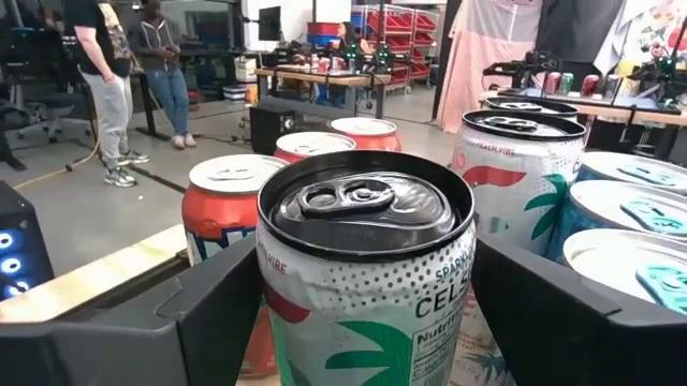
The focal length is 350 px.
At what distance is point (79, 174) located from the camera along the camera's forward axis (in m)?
2.84

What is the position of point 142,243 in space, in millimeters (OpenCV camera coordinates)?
(-336, 90, 583)

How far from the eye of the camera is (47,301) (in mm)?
452

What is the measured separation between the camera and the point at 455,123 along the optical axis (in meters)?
4.37

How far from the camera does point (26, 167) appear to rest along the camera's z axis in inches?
114.87

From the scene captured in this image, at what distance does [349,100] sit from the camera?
10.167ft

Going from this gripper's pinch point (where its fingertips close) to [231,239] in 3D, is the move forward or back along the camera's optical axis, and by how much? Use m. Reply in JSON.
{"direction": "forward", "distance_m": 0.056}

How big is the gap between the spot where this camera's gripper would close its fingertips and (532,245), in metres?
0.09

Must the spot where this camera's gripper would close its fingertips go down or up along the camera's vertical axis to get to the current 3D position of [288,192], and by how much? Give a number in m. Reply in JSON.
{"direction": "up", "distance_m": 0.018}

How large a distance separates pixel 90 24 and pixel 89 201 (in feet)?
4.11

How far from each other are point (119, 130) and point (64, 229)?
3.276ft

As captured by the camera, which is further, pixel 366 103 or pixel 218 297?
pixel 366 103

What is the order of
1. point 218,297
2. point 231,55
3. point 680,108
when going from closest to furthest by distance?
point 218,297, point 680,108, point 231,55

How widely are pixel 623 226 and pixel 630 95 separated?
9.943 feet

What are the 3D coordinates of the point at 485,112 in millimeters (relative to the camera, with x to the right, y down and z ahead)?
(78, -43, 188)

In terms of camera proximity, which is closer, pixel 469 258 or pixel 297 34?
pixel 469 258

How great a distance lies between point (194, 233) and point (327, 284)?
11.7 cm

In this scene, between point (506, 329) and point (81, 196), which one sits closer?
point (506, 329)

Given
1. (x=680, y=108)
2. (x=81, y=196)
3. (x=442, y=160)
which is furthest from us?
(x=442, y=160)

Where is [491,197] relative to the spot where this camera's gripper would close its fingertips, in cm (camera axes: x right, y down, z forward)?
(5.7, -1.5, 4.8)

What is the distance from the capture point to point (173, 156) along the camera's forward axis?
329.5 centimetres

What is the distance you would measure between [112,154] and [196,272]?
10.666 feet

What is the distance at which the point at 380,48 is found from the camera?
10.929 ft

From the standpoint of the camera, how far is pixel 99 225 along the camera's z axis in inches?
83.09

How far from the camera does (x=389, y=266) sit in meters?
0.07

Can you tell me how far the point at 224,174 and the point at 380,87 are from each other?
330.7cm

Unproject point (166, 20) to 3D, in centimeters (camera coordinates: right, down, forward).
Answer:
(-155.1, -150.6, 305.7)
